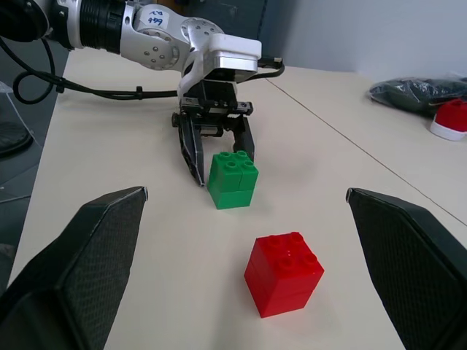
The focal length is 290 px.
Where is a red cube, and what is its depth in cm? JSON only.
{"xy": [284, 271], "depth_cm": 15.5}
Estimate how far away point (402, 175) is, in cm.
36.1
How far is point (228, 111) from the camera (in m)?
0.287
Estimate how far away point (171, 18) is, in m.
0.300
